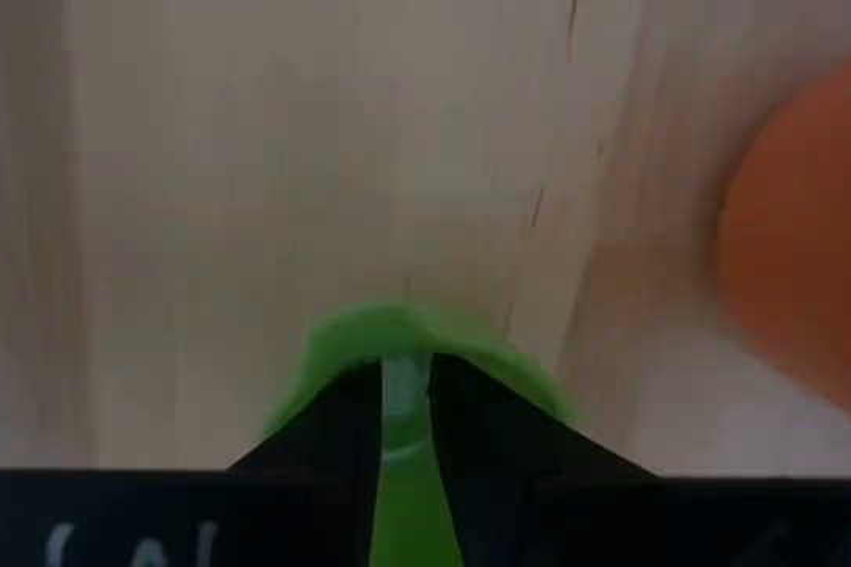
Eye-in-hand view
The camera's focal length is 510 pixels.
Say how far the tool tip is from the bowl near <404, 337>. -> approx 0.9 cm
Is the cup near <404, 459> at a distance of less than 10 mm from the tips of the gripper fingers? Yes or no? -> no
